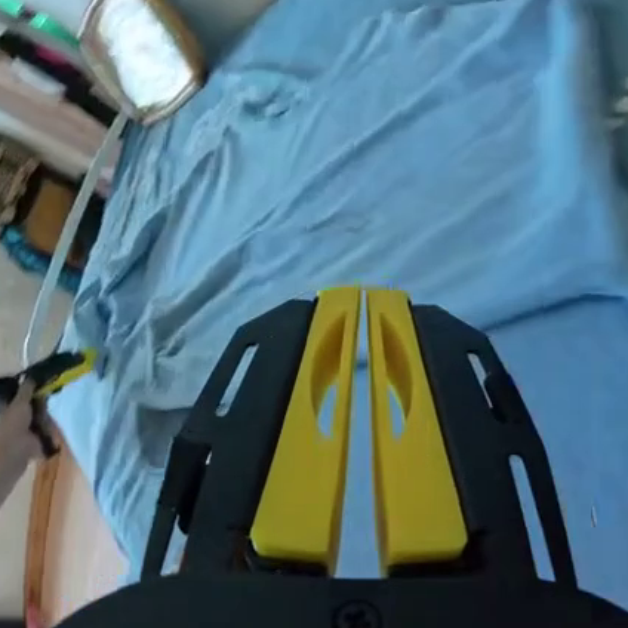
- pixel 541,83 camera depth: 28.0 cm
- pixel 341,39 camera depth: 55.6 cm
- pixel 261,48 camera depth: 79.2 cm
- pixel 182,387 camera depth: 53.2 cm
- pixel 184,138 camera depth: 94.0 cm
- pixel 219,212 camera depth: 62.5 cm
